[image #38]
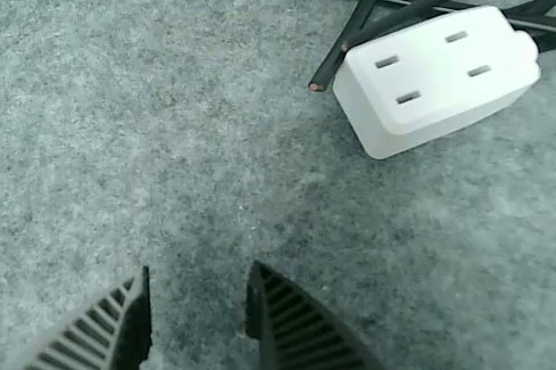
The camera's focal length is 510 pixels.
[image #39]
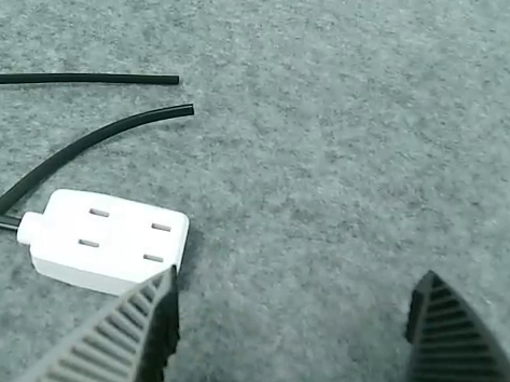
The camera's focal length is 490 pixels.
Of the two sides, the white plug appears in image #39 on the left.
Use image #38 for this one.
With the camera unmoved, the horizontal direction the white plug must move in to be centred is left.
